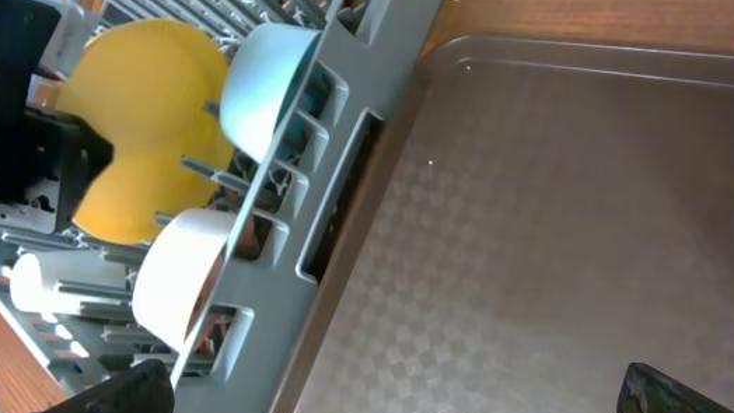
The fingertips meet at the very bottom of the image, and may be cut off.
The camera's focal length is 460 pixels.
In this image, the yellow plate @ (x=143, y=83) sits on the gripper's left.
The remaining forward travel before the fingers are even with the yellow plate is 10.0 inches.
